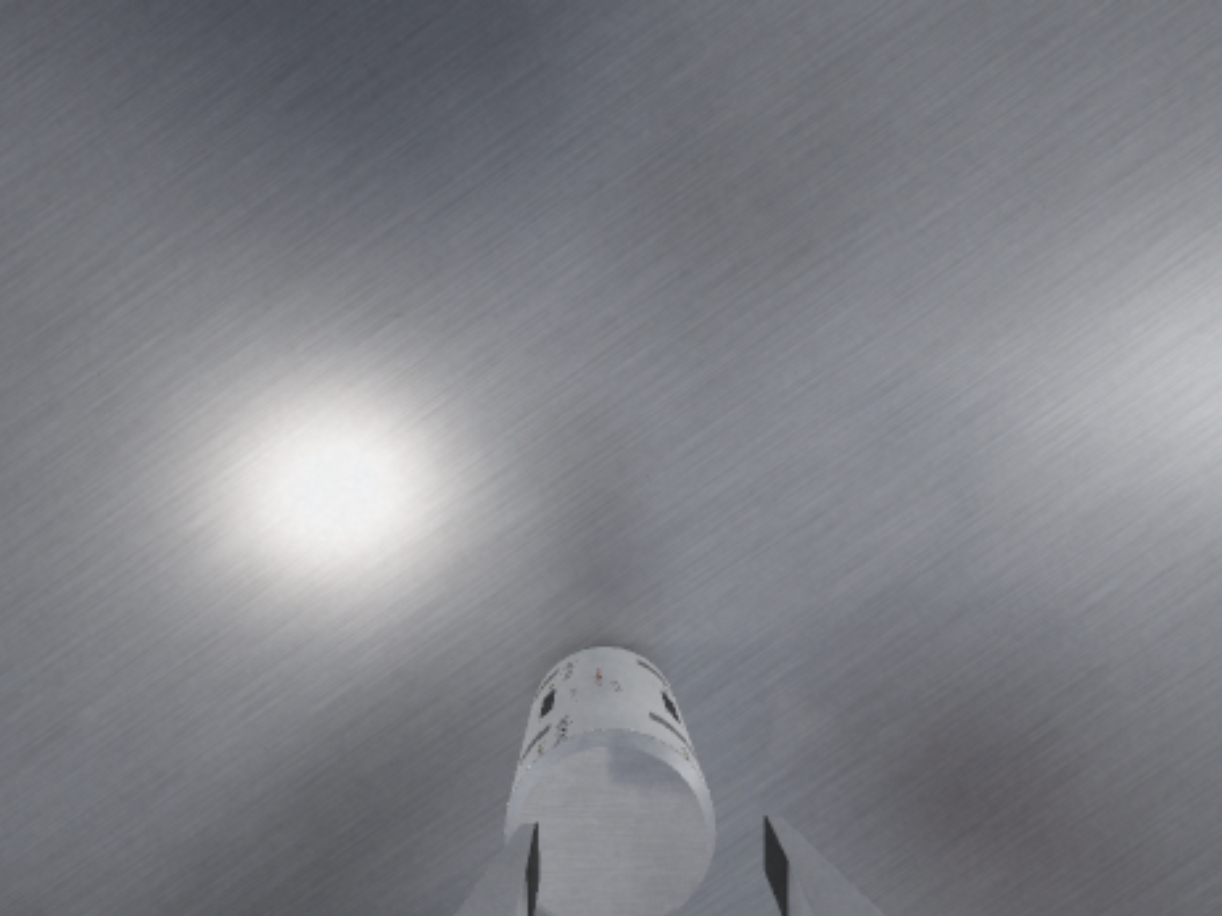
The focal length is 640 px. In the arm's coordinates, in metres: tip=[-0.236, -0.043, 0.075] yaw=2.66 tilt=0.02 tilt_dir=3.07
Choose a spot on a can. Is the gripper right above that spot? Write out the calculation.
Can: pixel (611, 795)
Where the gripper would land: (637, 757)
Gap right in the picture ≈ -0.010 m
Gap up in the picture ≈ -0.013 m
Picture right, in the arm's axes = (cos(yaw), sin(yaw)) = (cos(2.66), sin(2.66)) = (-0.886, 0.463)
Picture up, in the arm's axes = (-sin(yaw), cos(yaw)) = (-0.463, -0.886)
Move = gap right × picture right + gap up × picture up = -0.010 × (-0.886, 0.463) + (-0.013) × (-0.463, -0.886) = (0.015, 0.007) m
New position = tip + move = (-0.236, -0.043) + (0.015, 0.007) = (-0.221, -0.036) m
Distance to move = √(0.015² + 0.007²) = 0.017 m
Lined up (within 0.02 m)? 0.017 < 0.02, so yes
